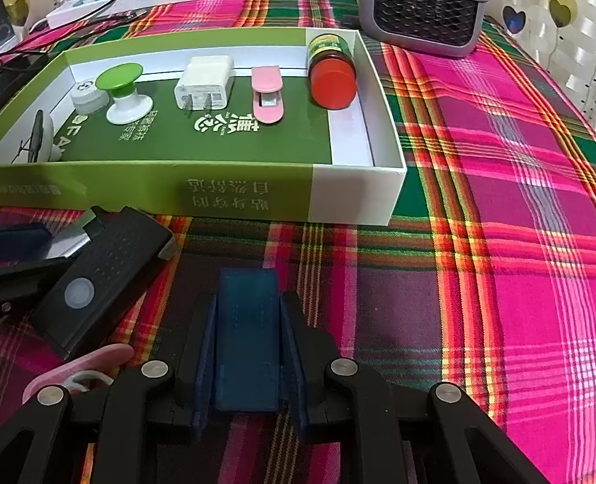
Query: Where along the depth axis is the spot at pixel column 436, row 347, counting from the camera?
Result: 12.4cm.
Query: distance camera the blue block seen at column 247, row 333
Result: 11.0cm.
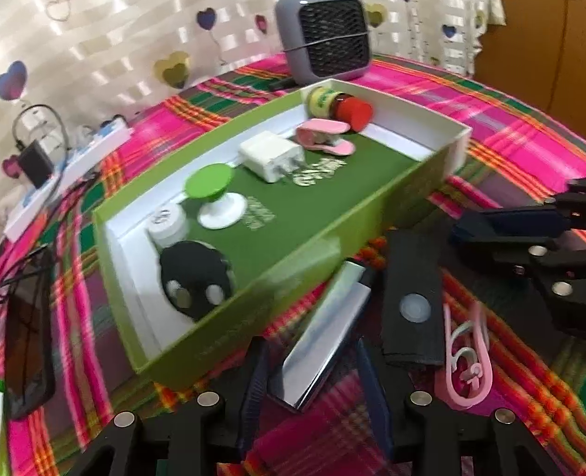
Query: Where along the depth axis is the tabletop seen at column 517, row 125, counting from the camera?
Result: 22.6cm.
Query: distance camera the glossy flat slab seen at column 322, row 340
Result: 11.6cm.
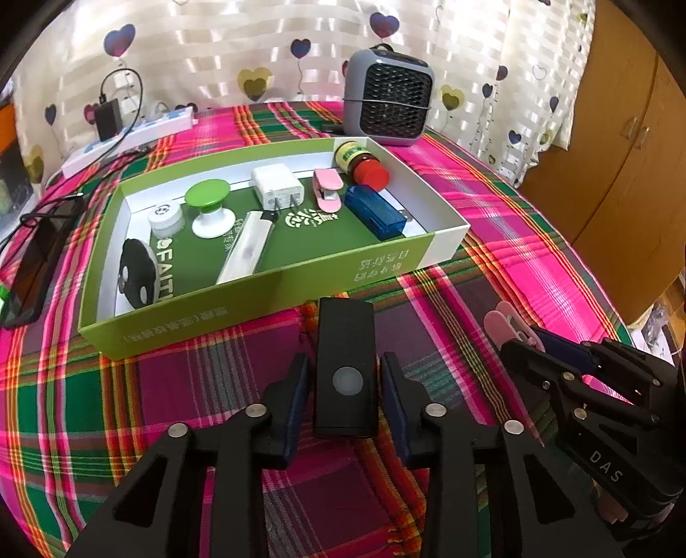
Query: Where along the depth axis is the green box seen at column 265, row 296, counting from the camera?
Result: 12.4cm.
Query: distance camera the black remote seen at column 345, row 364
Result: 10.8cm.
